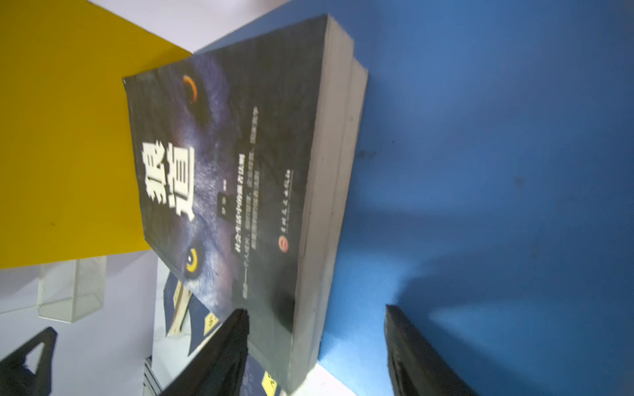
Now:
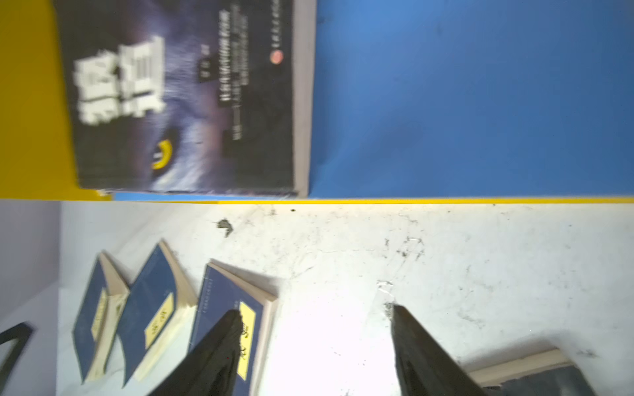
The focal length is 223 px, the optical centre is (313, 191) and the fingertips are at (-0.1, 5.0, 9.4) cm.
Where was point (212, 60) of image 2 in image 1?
[228, 199]
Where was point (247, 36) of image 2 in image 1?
[258, 196]
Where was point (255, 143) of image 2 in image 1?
[257, 313]
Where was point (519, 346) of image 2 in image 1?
out of view
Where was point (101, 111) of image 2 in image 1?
[156, 191]
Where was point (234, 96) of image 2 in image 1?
[245, 253]
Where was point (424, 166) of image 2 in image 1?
out of view
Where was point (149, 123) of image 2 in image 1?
[184, 226]
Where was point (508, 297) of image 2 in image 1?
out of view
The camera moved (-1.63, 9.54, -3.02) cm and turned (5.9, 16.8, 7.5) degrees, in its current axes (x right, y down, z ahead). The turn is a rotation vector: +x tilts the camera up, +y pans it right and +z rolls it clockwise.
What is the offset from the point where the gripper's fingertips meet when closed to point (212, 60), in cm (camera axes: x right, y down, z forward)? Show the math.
In image 1: (228, 199)
Lens distortion: small
Without the rotation = (228, 199) rotated by (-5.9, -16.8, -7.5) degrees = (143, 244)
Parallax in y = 244 - 60 = 184 px
Pixels from centre = 244 - 191 = 53 px
Depth = (focal length * move down - pixels from centre * move ahead) / parallax = (223 * 9.54 - 53 * (-3.02)) / 184 = (2127.42 - (-160.06)) / 184 = 2287.48 / 184 = 12.4 cm
Right of the camera ~ -5.6 cm
Down from the camera ~ -6.9 cm
From the fingertips = (right, down, depth) - fingertips = (-5.6, -6.9, 12.4) - (-0.1, 5.0, 9.4) = (-5.5, -11.9, 3.0) cm
Between the fingers? no
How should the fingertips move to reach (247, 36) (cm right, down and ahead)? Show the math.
In image 1: (258, 196)
Lens distortion: small
Without the rotation = (258, 196) rotated by (-5.9, -16.8, -7.5) degrees = (183, 234)
Parallax in y = 234 - 36 = 198 px
Pixels from centre = 234 - 191 = 43 px
Depth = (focal length * move down - pixels from centre * move ahead) / parallax = (223 * 9.54 - 43 * (-3.02)) / 198 = (2127.42 - (-129.86)) / 198 = 2257.28 / 198 = 11.4 cm
Right of the camera ~ -3.3 cm
Down from the camera ~ -7.4 cm
From the fingertips = (right, down, depth) - fingertips = (-3.3, -7.4, 11.4) - (-0.1, 5.0, 9.4) = (-3.2, -12.4, 2.0) cm
Between the fingers? no
